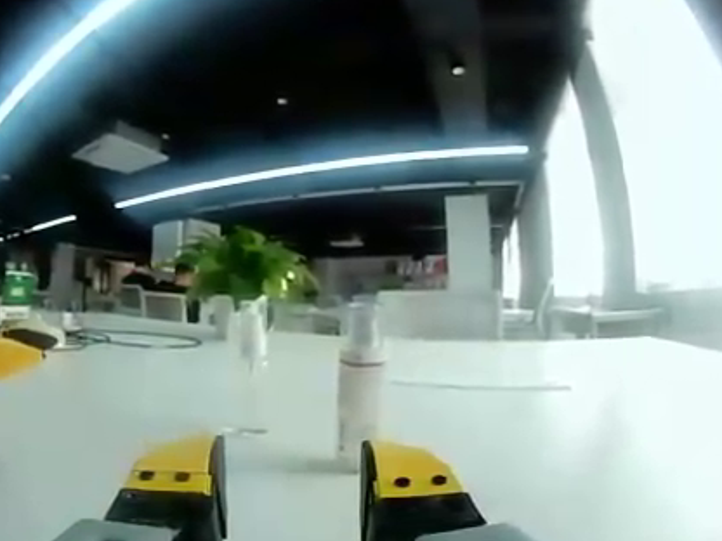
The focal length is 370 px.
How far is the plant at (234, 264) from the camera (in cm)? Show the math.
Actual span ~ 30.2 cm
Edge pixels: (193, 268), (302, 259)
Span in pixels = sqrt((302 - 193)**2 + (268 - 259)**2) = 109 px
Distance = focal length * actual span / span in pixels = 370 * 30.2 / 109 = 102.5 cm
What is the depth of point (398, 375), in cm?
58.1
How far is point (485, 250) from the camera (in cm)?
483.3
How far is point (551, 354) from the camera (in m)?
0.697
